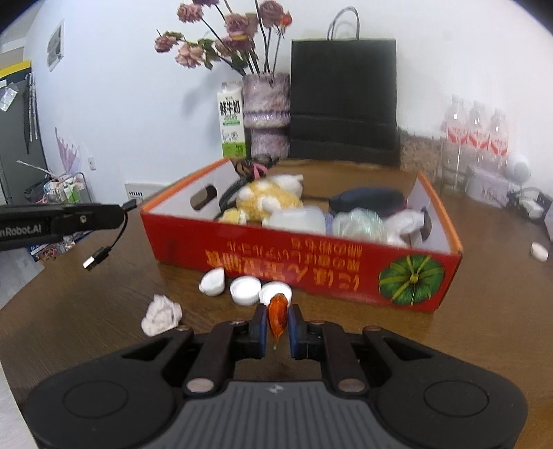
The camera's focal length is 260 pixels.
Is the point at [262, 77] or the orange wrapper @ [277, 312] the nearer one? the orange wrapper @ [277, 312]
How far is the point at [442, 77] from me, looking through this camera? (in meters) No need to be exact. 0.43 meters
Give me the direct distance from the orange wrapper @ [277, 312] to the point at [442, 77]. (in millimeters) 685 millimeters
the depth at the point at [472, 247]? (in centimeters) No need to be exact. 30 centimeters
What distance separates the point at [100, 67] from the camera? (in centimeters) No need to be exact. 82 centimeters
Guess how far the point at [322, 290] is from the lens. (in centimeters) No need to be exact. 24 centimeters
